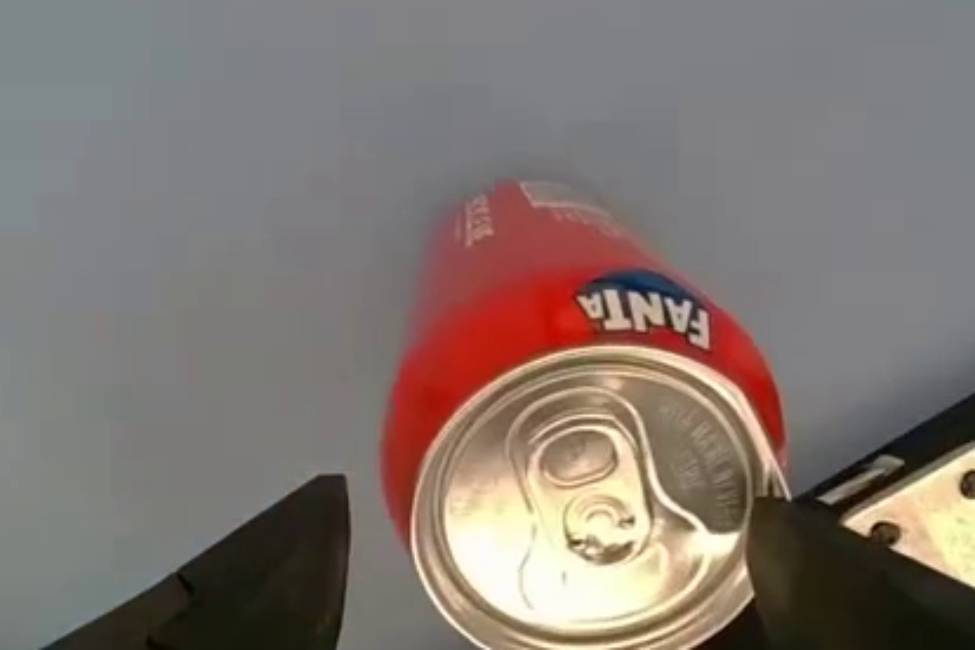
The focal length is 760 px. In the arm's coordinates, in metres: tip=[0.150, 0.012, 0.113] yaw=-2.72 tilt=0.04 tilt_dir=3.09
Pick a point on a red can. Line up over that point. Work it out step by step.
Red can: pixel (573, 479)
Where the gripper would land: (571, 522)
Error right in the picture ≈ 0.000 m
Error up in the picture ≈ 0.007 m
Picture right, in the arm's axes = (cos(yaw), sin(yaw)) = (cos(-2.72), sin(-2.72)) = (-0.912, -0.409)
Picture up, in the arm's axes = (-sin(yaw), cos(yaw)) = (0.409, -0.912)
Move = error right * picture right + error up * picture up = 0.000 * (-0.912, -0.409) + 0.007 * (0.409, -0.912) = (0.003, -0.006) m
Target = tip + move = (0.150, 0.012) + (0.003, -0.006) = (0.153, 0.006) m
Length of the move = sqrt(0.003^2 + (-0.006)^2) = 0.007 m
Lined up before moving (within 0.02 m)? 0.007 < 0.02, so yes
